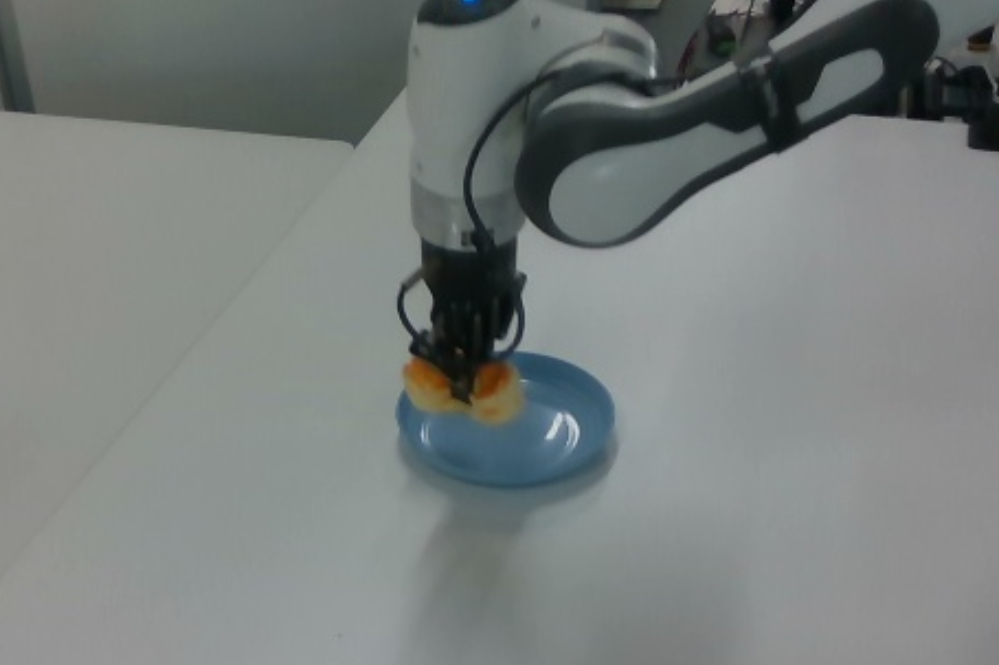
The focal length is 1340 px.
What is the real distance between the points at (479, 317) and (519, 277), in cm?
6.6
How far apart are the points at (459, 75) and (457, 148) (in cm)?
5.6
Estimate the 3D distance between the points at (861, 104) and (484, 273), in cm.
29.6
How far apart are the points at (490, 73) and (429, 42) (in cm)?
4.5
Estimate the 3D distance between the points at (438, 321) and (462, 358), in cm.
5.5
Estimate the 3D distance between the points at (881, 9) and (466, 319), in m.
0.385
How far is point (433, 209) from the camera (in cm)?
97.1
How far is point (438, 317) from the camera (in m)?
1.050
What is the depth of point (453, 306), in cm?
104.0
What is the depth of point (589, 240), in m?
0.867
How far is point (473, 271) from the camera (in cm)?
100.8
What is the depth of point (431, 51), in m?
0.887
